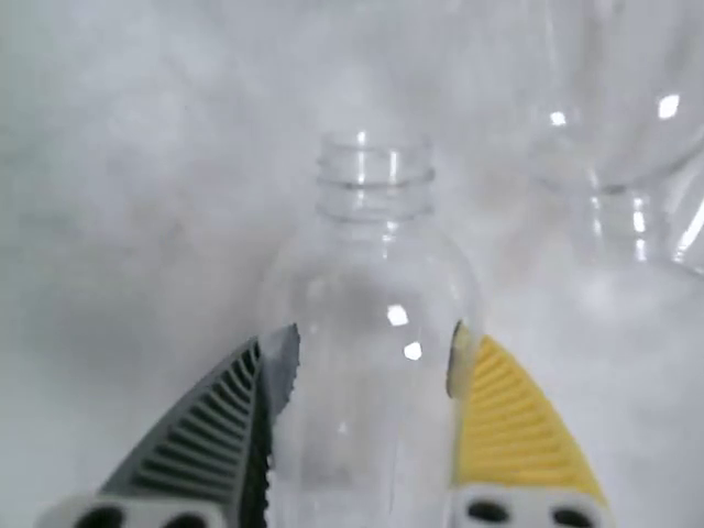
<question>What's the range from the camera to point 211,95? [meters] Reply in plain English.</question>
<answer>Measured from the camera, point 211,95 is 0.127 meters away.</answer>
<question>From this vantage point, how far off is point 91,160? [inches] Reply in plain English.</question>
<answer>From the viewpoint of this photo, point 91,160 is 5.2 inches away.</answer>
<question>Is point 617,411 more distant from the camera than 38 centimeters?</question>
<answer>no</answer>
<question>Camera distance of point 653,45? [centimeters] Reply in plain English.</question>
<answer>The range from the camera to point 653,45 is 12.5 centimeters.</answer>
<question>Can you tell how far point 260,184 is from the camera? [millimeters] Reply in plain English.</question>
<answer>The distance from the camera to point 260,184 is 133 millimeters.</answer>
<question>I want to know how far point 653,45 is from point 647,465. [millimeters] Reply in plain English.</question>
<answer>Taking depth into account, point 653,45 and point 647,465 are 126 millimeters apart.</answer>
